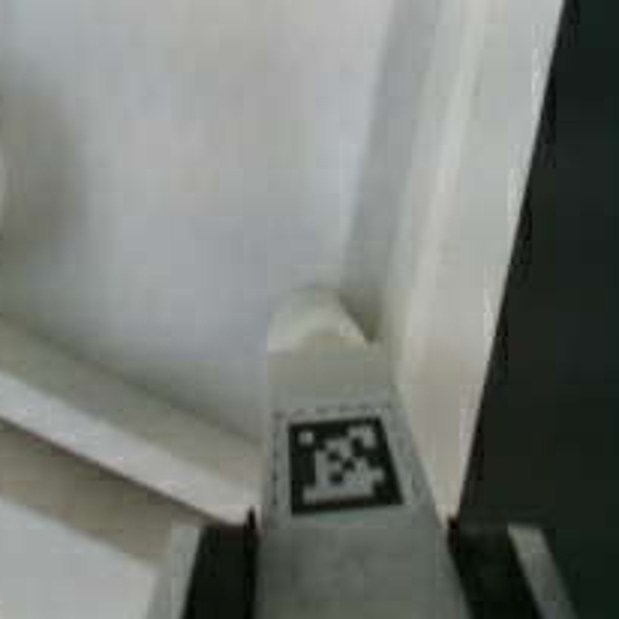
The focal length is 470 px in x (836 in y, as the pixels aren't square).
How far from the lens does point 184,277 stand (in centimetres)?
15.2

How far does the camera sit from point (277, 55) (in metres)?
0.151

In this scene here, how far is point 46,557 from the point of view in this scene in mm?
131

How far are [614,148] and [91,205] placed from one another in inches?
7.10

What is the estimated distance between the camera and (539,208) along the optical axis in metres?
0.170

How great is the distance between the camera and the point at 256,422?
16.0 centimetres

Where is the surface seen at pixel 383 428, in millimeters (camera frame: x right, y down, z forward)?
(13, 12, 87)

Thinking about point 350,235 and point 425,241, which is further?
point 350,235

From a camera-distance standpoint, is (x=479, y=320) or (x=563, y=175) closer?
(x=479, y=320)

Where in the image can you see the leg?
[347, 428]

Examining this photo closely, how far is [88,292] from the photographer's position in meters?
0.149

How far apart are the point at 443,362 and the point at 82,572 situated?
4.20 inches

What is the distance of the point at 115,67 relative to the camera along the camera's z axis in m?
0.145

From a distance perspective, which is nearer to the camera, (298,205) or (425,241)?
(425,241)

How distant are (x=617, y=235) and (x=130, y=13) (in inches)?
6.87

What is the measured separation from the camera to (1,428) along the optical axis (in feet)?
0.452

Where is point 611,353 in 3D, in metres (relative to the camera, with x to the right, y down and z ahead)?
(0.115, 0.009, 0.179)

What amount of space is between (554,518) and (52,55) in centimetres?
19.5
